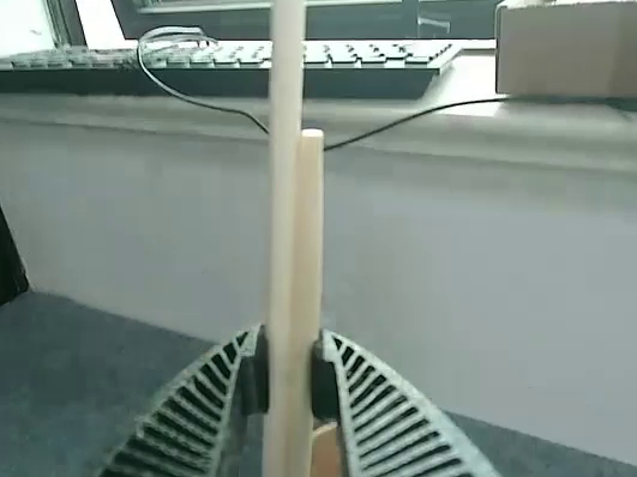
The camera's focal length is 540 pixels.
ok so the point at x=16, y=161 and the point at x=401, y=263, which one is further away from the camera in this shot the point at x=16, y=161
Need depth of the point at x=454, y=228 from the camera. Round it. roughly 38 centimetres
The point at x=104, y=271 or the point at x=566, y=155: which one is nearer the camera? the point at x=566, y=155
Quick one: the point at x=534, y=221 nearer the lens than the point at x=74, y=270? yes
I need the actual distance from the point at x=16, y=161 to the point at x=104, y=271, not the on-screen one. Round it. roughly 15 centimetres
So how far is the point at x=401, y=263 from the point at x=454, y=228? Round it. roughly 5 centimetres
